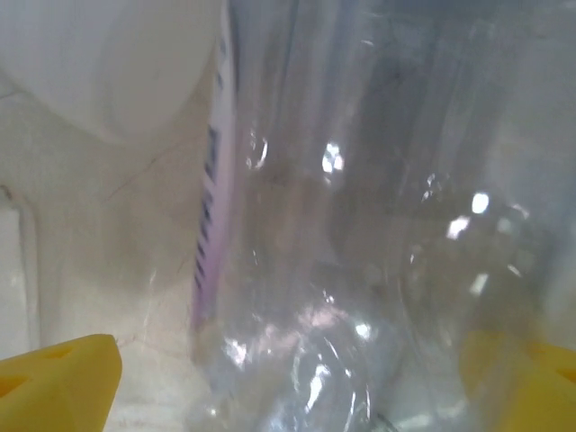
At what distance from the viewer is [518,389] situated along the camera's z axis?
0.238 ft

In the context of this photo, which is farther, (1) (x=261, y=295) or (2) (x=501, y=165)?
(1) (x=261, y=295)

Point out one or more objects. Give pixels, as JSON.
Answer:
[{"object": "clear bottle", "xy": [360, 207]}]

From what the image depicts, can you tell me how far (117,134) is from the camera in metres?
0.09

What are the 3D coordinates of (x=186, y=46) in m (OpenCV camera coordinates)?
(-0.023, -0.041, 0.084)

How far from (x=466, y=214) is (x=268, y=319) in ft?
0.20

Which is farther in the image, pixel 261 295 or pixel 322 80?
pixel 261 295

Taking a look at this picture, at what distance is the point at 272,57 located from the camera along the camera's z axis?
0.265ft

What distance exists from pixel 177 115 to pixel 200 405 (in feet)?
0.31

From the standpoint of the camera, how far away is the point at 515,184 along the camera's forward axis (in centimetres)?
8.0

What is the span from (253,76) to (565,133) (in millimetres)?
70

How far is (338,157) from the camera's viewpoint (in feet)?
0.28

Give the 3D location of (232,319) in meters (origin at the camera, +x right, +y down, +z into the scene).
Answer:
(-0.015, 0.030, 0.105)

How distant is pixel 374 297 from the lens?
94 mm

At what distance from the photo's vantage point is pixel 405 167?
8.3 centimetres

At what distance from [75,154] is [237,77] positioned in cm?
5.1

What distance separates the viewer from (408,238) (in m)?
0.09

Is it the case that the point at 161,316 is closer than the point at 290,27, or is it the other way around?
the point at 290,27
